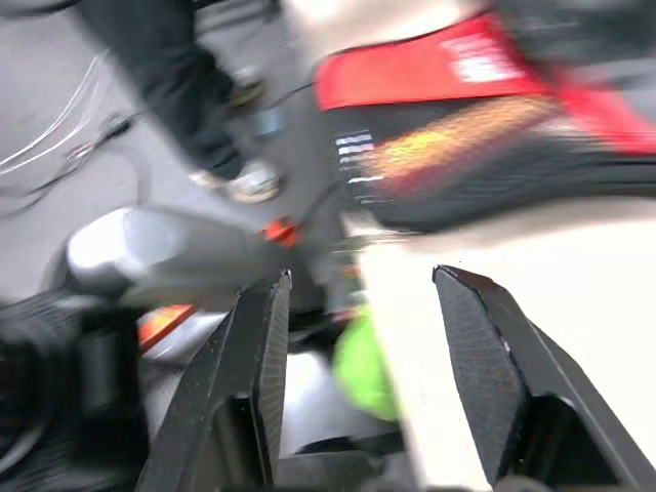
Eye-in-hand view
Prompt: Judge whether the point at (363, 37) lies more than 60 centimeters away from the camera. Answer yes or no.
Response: no

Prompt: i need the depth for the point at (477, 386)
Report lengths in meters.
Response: Its depth is about 0.077 meters.

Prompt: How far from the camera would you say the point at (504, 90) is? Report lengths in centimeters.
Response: The camera is 20.7 centimeters from the point at (504, 90).

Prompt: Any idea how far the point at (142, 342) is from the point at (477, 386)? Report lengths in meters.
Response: Somewhere around 0.336 meters.

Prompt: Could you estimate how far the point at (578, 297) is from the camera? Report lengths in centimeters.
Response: 17.2 centimeters, roughly.

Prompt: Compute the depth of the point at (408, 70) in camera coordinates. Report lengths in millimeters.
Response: 218 millimeters, roughly.

